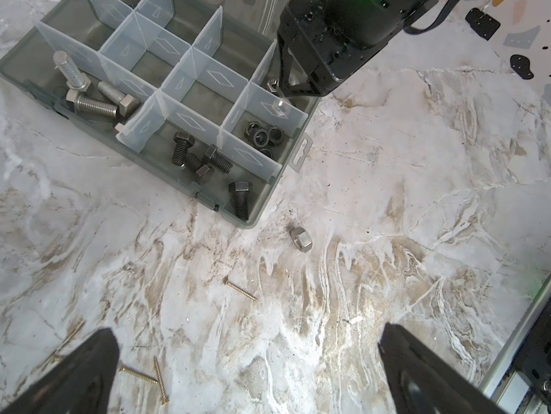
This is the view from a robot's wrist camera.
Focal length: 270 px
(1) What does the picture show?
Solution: A divided plastic box holding bolts and other metal fasteners sits on a marble-patterned surface, with loose screws nearby and black gripper parts in view.
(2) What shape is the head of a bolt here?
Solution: hexagonal
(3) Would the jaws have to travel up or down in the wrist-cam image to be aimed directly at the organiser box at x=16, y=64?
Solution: up
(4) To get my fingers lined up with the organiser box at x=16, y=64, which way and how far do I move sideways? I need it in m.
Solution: left: 0.24 m
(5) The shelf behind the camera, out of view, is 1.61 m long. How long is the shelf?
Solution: 1.61 m
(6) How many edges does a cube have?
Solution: A cube has twelve edges.
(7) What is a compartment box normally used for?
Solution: It is used to sort and store small items.
